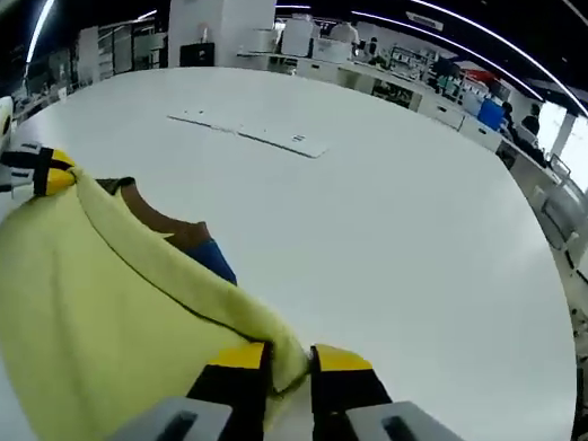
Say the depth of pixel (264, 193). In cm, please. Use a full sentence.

The camera sees pixel (264, 193) at a depth of 21.7 cm.

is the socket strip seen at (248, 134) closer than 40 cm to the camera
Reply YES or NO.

YES.

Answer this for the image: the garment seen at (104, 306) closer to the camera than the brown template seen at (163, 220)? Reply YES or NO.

YES.

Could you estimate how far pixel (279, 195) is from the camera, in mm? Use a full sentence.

Pixel (279, 195) sits 217 mm from the camera.

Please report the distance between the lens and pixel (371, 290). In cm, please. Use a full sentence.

The distance between the lens and pixel (371, 290) is 15.3 cm.

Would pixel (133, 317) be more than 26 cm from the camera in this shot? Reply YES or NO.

NO.

